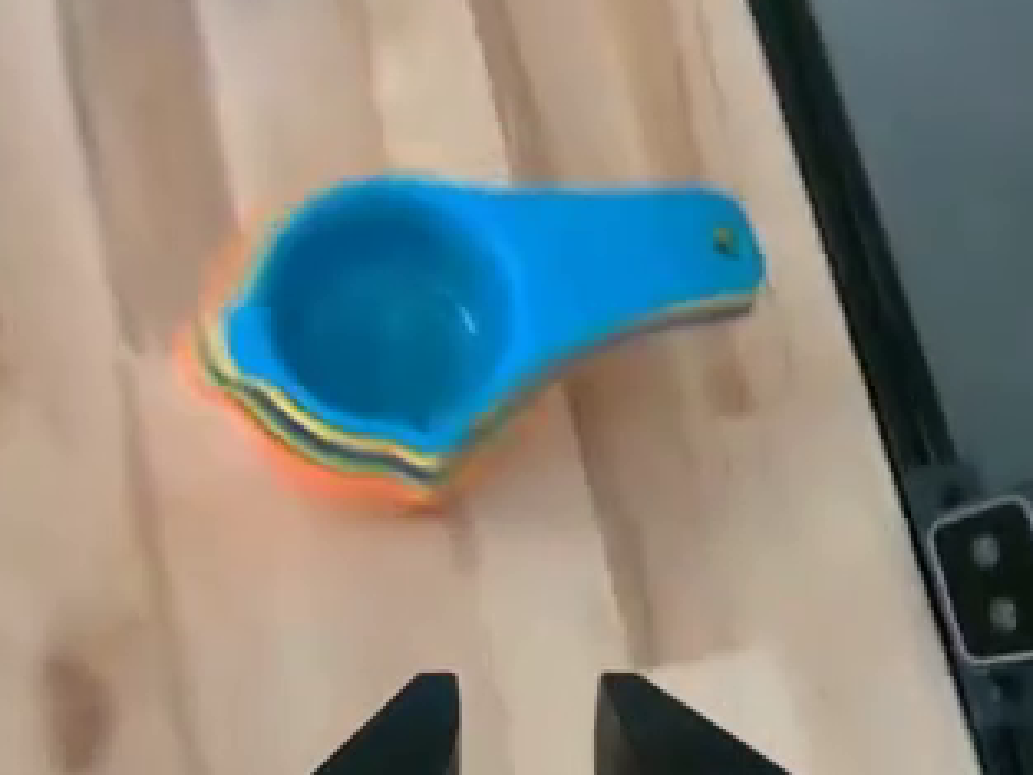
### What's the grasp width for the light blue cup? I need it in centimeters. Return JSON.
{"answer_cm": 5.9}

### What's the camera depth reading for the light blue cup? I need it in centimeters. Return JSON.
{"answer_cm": 26.0}

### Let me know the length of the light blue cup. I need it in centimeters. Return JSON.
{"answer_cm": 11.0}

